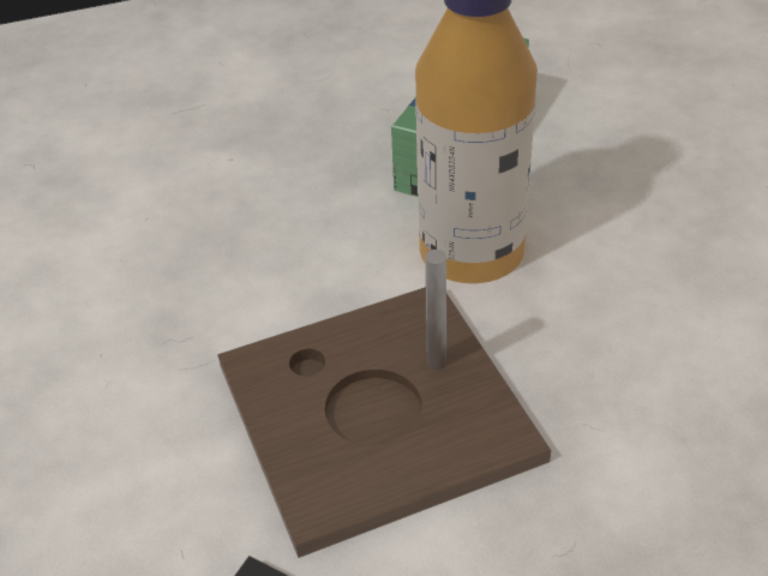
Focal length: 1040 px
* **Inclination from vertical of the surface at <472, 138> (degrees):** 0
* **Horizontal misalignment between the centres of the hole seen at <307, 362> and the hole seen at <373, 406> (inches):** 1.7
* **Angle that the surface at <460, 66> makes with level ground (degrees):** 64
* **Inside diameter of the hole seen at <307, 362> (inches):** 0.7
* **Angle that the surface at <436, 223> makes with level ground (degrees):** 90
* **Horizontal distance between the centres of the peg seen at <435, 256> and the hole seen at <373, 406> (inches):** 1.5
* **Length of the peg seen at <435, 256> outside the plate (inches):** 2.7
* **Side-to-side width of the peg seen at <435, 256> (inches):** 0.4
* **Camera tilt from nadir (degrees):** 46
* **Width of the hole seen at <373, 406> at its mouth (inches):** 1.7
